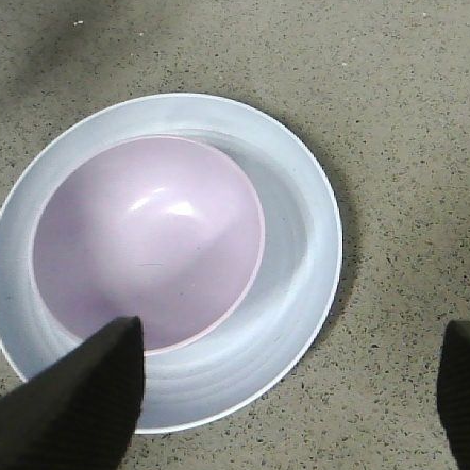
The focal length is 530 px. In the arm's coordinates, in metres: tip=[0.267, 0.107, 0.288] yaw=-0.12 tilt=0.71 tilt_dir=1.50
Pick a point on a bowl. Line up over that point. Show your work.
Bowl: pixel (149, 234)
Spot straight below the gripper: (305, 392)
Gap right in the image ≈ -0.106 m
Gap up in the image ≈ 0.101 m
Image right, in the arm's axes = (cos(yaw), sin(yaw)) = (cos(-0.12), sin(-0.12)) = (0.993, -0.120)
Image up, in the arm's axes = (-sin(yaw), cos(yaw)) = (0.120, 0.993)
Move = gap right × image right + gap up × image up = -0.106 × (0.993, -0.120) + 0.101 × (0.120, 0.993) = (-0.093, 0.113) m
New position = tip + move = (0.267, 0.107) + (-0.093, 0.113) = (0.174, 0.220) m
Length of the move = √((-0.093)² + 0.113²) = 0.146 m
Lined up before the move (within 0.02 m)? 0.146 ≥ 0.02, so no
